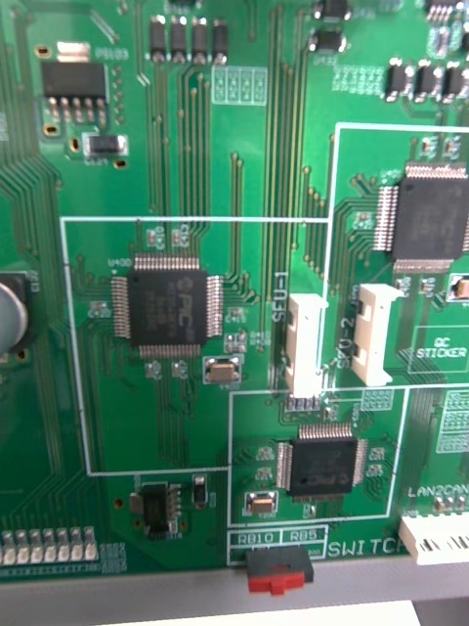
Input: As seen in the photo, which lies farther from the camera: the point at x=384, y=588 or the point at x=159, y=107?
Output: point at x=384, y=588
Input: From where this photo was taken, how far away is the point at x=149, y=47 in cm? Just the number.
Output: 4.2
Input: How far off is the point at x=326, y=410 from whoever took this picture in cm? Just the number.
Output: 5.6
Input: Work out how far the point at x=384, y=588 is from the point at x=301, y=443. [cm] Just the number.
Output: 3.6
